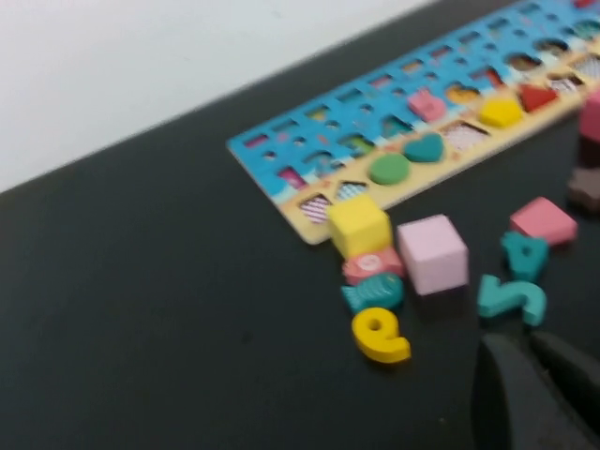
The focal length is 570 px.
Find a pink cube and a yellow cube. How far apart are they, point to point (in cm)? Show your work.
Pink cube: at (433, 253), depth ≈ 37.5 cm
Yellow cube: at (358, 226), depth ≈ 41.1 cm
Gap across the image ≈ 4.9 cm
Depth gap = 41.1 − 37.5 = 3.6 cm
Total distance = √(gap across the image² + depth gap²) = √(4.9² + 3.6²) = 6.1 cm
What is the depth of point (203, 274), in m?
0.45
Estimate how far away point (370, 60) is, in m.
0.64
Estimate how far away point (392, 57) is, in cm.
63.7
